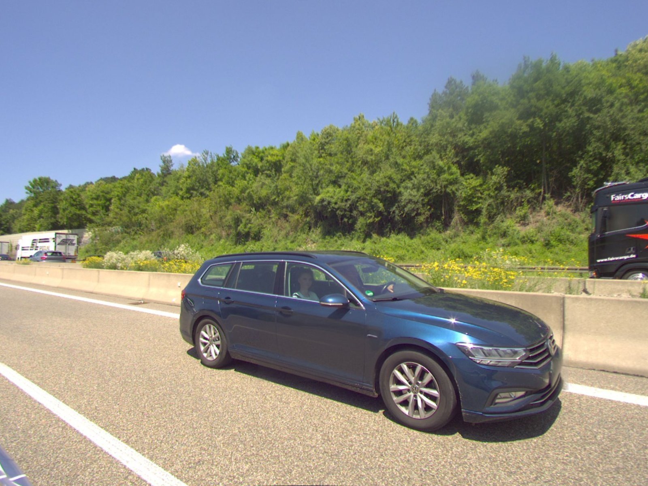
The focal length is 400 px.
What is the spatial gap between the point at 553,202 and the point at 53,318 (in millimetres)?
32048

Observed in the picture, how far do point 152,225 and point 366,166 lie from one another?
44.0 m

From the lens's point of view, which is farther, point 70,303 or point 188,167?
point 188,167

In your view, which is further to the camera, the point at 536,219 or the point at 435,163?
the point at 435,163

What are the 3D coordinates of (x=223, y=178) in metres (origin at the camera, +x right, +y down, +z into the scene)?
(-16.41, -10.20, 65.26)

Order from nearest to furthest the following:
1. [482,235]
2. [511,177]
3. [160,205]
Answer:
[482,235]
[511,177]
[160,205]

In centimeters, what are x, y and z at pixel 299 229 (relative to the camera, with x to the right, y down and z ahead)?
(-277, -154, 4585)

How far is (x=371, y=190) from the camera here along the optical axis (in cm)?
4021

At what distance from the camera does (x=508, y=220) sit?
33.5 metres

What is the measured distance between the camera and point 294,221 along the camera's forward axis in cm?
4634

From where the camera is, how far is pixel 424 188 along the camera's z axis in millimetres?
35773

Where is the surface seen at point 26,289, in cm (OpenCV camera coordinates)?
(-1235, 187, 1625)

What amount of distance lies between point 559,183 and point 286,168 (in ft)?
110

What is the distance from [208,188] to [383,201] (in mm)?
42239

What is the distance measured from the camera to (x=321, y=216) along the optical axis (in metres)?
46.6

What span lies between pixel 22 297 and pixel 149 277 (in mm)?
5527

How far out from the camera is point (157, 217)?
212 ft

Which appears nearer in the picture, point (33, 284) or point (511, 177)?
point (33, 284)

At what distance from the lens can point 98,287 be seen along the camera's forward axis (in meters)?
13.7

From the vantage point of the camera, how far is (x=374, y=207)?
3886cm

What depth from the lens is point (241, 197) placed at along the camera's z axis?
176 feet

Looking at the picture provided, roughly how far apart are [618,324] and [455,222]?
98.7ft

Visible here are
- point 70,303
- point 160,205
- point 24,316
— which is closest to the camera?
point 24,316
